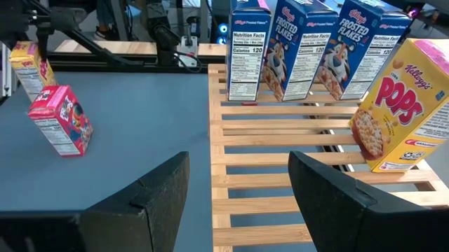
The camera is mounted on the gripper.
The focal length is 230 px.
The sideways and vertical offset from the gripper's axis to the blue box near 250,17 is 1.9 cm to the right and 7.9 cm up.
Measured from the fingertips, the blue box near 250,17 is 18.5 cm away.
